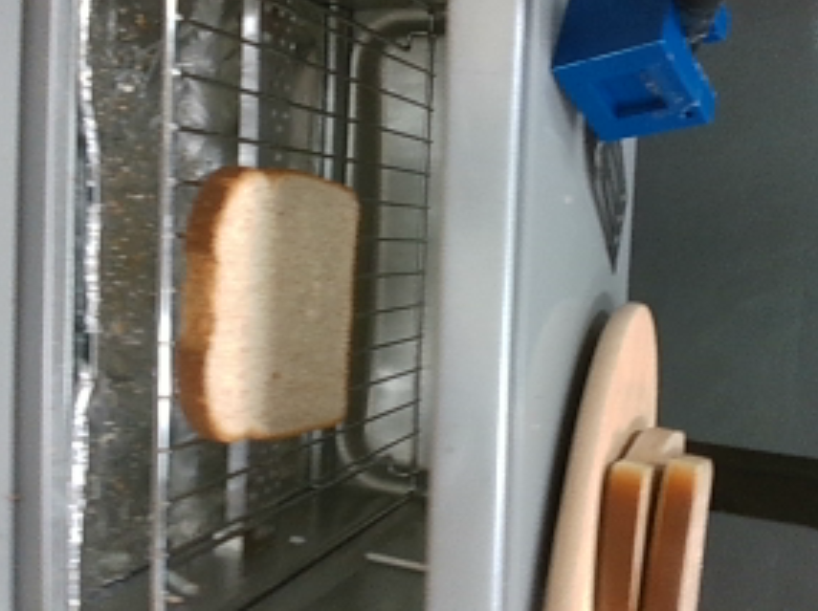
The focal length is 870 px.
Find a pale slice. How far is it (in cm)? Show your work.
Location: (271, 233)
Edge pixels: (258, 437), (276, 171)
Size in pixels = √((276 − 258)² + (437 − 171)²) = 267 px
Actual size ≈ 9.8 cm
Depth = focal length × actual size ÷ size in pixels = 870 × 9.8 ÷ 267 = 31.9 cm
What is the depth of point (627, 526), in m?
0.309
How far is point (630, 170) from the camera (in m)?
0.429
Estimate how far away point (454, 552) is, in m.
0.281
